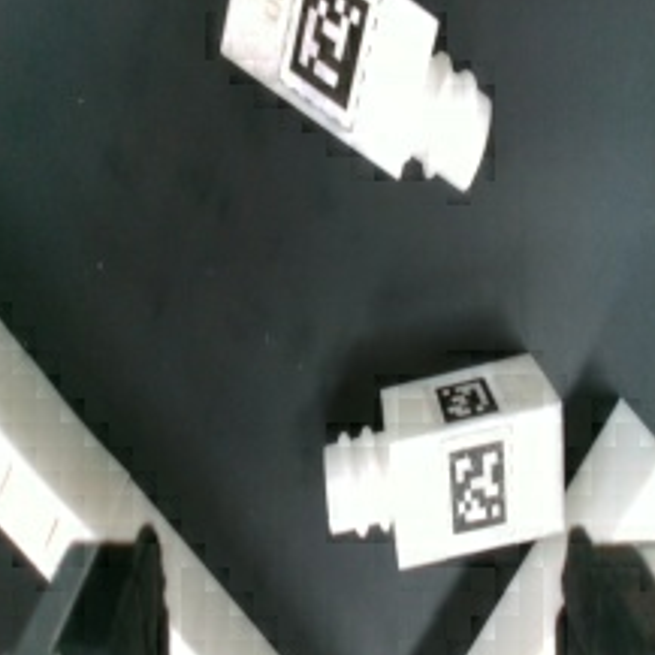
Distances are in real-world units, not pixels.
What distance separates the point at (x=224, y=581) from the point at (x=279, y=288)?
about 0.083 metres
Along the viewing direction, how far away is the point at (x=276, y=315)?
about 0.197 metres
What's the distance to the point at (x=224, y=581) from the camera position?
about 0.219 metres
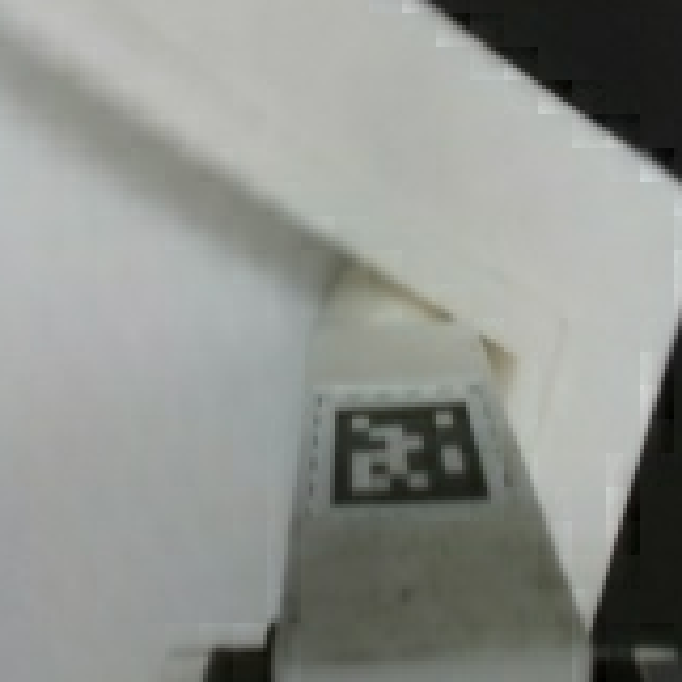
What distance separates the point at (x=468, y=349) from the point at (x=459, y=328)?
about 0.004 metres
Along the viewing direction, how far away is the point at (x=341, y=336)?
about 0.116 metres
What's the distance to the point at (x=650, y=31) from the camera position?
about 0.143 metres
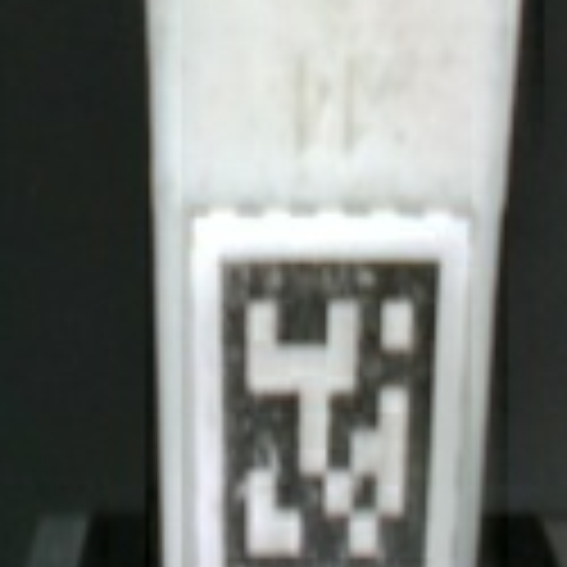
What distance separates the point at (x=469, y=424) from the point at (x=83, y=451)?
about 0.081 metres
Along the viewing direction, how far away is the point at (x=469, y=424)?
about 0.076 metres
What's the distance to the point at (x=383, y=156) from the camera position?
about 0.070 metres
